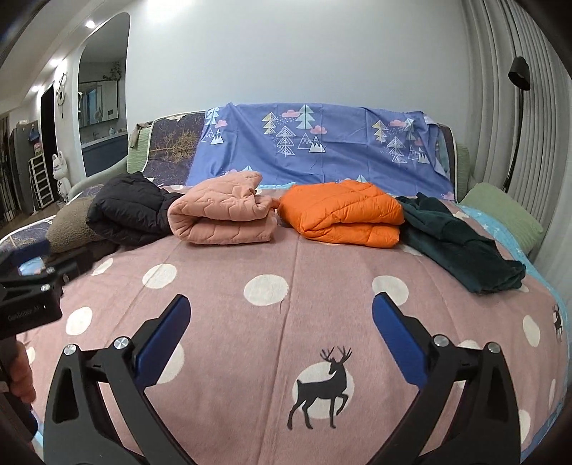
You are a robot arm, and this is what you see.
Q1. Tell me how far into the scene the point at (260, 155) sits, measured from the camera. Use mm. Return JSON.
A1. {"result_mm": 1117}

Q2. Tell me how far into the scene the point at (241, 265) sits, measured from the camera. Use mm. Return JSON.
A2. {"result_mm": 388}

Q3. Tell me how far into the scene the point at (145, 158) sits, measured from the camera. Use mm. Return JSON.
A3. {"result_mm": 1262}

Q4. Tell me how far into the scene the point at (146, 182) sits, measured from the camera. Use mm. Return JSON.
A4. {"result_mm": 581}

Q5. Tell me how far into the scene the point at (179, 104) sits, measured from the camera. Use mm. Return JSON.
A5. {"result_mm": 1222}

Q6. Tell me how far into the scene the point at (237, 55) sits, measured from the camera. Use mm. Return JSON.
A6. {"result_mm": 1052}

